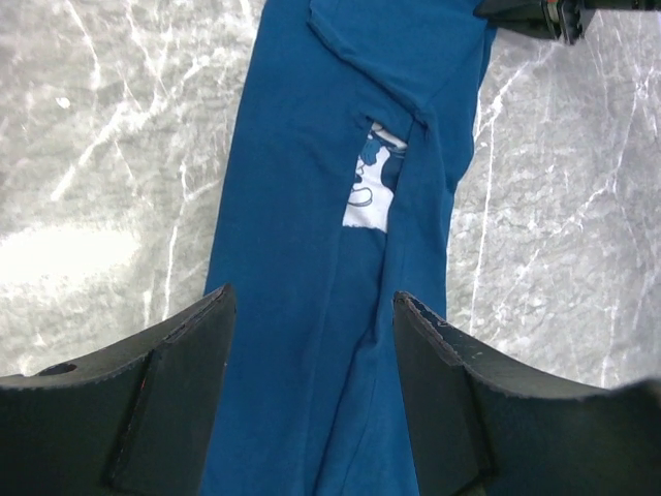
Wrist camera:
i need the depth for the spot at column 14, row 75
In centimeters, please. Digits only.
26.2
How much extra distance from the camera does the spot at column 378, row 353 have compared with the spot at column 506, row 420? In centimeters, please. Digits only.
28.9
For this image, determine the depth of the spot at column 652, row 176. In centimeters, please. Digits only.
56.0
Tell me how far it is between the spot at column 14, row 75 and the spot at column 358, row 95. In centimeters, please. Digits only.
25.3
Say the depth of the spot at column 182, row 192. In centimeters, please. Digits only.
29.9
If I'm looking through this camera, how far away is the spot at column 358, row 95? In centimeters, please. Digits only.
35.9
